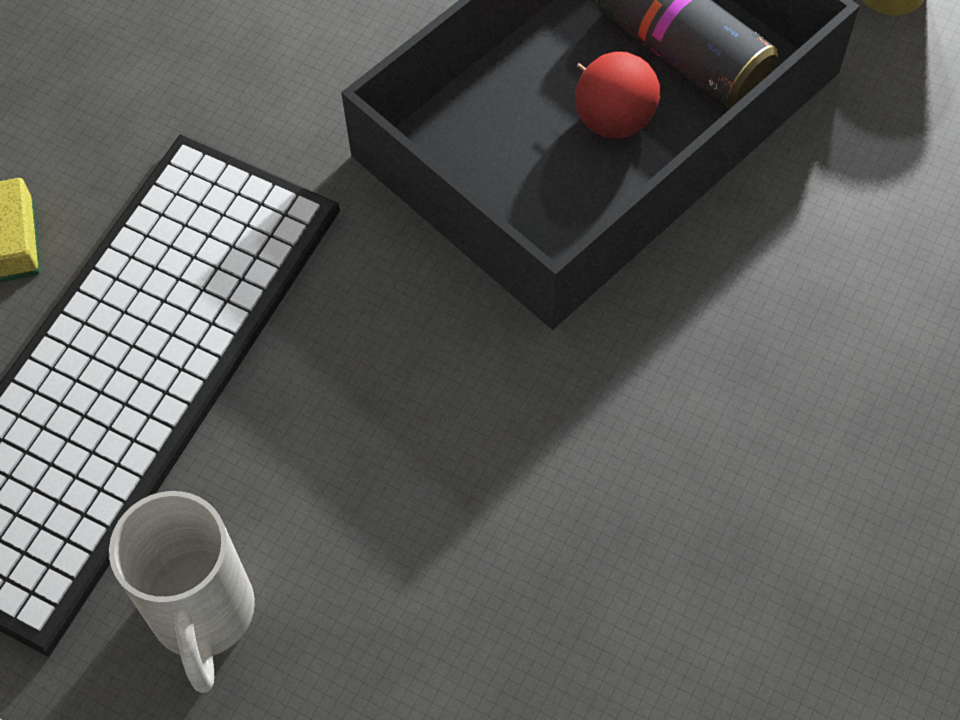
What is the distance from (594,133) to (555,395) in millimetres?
208

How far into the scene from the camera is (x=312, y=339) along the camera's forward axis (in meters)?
1.052

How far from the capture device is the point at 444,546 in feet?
3.228

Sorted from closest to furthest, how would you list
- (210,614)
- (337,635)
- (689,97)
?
1. (210,614)
2. (337,635)
3. (689,97)

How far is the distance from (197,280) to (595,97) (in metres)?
0.298

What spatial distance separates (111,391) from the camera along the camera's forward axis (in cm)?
101.8

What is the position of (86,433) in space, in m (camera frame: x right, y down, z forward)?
(-0.252, 0.047, 1.005)

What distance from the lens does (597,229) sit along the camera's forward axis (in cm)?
100.0

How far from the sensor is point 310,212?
3.537 feet

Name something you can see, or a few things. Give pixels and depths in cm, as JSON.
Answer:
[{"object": "keyboard", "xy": [136, 368], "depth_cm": 102.6}]

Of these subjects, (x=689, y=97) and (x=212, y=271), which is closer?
(x=212, y=271)

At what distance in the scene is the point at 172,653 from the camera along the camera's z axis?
3.135 ft

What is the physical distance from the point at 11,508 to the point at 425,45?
16.28 inches

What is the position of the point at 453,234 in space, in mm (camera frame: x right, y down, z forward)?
(-18, -86, 1071)

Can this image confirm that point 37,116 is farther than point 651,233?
Yes

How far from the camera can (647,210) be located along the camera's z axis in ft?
3.392

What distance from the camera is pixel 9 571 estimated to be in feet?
3.168

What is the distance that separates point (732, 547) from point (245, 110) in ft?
1.544
